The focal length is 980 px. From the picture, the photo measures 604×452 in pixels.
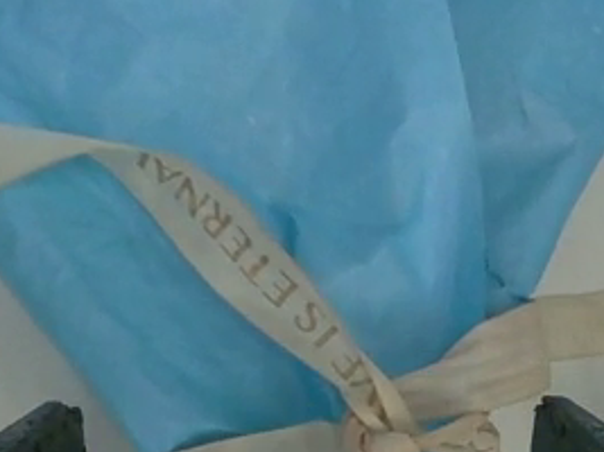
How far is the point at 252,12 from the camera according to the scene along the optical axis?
0.949 feet

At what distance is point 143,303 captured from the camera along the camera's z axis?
265mm

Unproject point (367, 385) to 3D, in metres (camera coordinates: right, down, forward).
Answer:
(0.017, 0.041, 0.246)

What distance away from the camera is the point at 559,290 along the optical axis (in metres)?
0.380

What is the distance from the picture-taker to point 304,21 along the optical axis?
291 mm

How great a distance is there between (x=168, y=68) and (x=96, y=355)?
85 mm

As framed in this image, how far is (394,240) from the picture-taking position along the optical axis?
10.65 inches

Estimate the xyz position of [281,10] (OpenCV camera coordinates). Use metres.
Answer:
(-0.006, -0.062, 0.290)

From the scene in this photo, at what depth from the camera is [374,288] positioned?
267mm

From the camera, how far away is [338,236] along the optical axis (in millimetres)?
273

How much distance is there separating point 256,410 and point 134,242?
0.187ft

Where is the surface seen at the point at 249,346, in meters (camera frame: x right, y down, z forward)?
(-0.014, 0.033, 0.263)

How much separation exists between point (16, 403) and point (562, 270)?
0.693 ft

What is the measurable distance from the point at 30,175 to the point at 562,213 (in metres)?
0.163

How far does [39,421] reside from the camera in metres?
0.131

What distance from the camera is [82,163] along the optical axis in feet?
0.907

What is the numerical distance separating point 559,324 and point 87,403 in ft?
0.597
